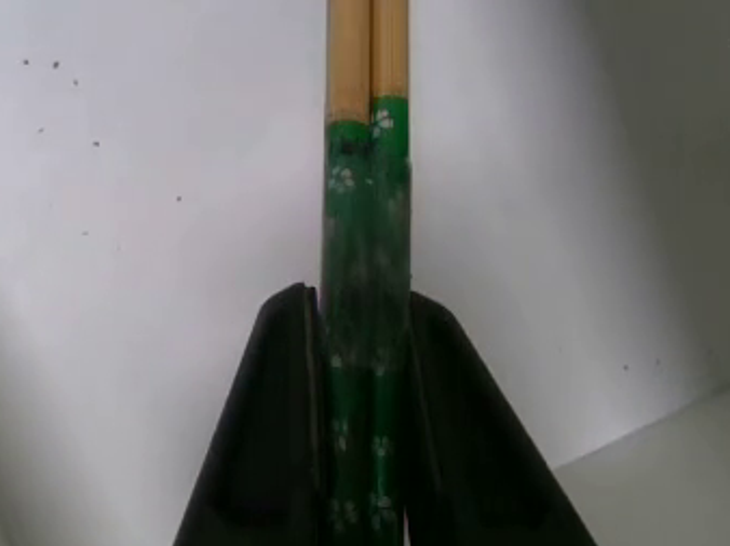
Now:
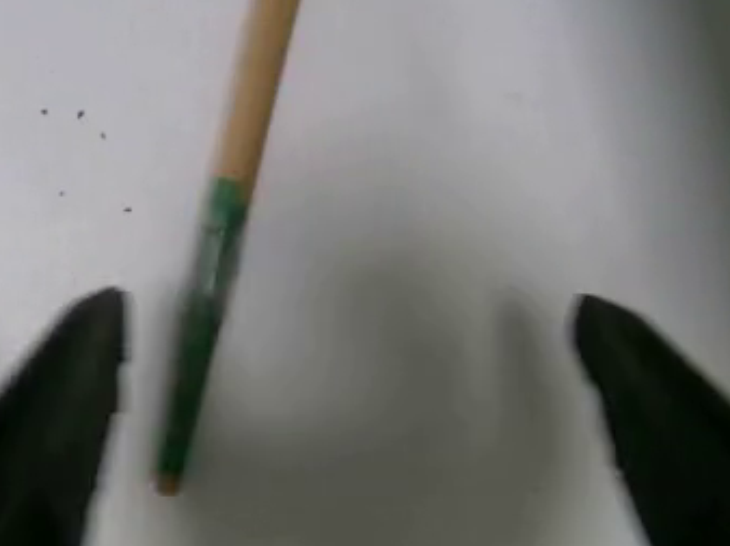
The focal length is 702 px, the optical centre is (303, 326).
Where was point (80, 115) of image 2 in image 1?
[59, 71]
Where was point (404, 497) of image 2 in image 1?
hidden
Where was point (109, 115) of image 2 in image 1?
[82, 71]
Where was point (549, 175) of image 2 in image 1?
[454, 121]
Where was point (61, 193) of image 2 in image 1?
[43, 136]
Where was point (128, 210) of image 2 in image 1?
[99, 150]
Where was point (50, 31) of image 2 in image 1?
[34, 2]
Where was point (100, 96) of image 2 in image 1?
[75, 55]
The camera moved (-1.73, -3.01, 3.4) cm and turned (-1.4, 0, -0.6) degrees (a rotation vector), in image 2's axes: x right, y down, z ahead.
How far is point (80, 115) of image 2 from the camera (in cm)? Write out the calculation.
In image 1: (59, 71)
Lens distortion: small
With the camera's turn undone = (59, 71) rotated by (1.4, 0, 0.6) degrees = (60, 49)
Shift in y = 49 − 115 = -66 px
Pixels from centre = 49 − 326 = -277 px
Depth = (focal length × move down − pixels from centre × move ahead) / shift = (702 × (-3.01) − (-277) × 3.4) / (-66) = (-2113.02 − (-941.8)) / (-66) = -1171.22 / (-66) = 17.7 cm
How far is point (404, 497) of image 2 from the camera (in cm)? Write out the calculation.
In image 1: hidden, so can't triangulate
Estimated depth ≈ 19.5 cm
